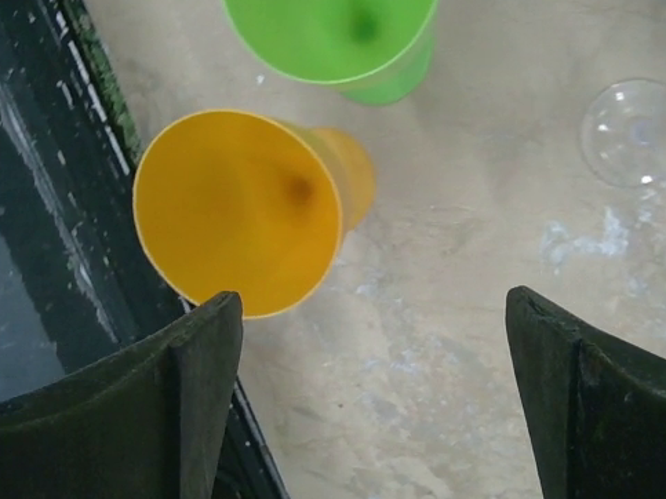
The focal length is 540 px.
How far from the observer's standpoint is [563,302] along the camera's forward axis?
360 millimetres

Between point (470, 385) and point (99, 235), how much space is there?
0.949ft

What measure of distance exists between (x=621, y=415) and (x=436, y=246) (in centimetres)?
29.5

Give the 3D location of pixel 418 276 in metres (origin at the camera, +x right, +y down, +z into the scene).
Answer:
(0.060, 0.018, 0.375)

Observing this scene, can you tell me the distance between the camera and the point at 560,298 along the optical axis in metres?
0.360

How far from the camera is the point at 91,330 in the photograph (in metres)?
0.418

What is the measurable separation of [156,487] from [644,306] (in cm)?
35.1

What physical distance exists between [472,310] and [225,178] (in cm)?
20.1

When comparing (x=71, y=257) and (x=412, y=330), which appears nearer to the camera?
(x=412, y=330)

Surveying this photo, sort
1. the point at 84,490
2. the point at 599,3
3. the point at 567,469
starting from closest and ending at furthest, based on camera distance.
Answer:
1. the point at 84,490
2. the point at 567,469
3. the point at 599,3

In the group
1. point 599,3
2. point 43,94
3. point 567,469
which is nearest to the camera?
point 567,469

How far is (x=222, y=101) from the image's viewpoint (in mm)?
375

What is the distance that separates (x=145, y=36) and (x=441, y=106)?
0.684 feet

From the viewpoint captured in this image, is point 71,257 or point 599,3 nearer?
point 599,3

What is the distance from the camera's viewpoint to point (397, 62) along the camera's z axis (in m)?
0.197

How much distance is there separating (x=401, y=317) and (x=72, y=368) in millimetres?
253

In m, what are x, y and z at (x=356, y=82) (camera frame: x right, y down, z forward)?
(0.009, -0.062, 0.197)

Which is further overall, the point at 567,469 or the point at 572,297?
the point at 572,297

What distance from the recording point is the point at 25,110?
1.298 ft

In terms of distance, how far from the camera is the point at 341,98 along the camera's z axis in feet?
1.183

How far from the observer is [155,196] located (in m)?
0.229

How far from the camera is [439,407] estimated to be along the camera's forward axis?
39.1 centimetres

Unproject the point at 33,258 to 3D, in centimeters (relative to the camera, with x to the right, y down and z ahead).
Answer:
(-22.0, 0.6, 41.5)
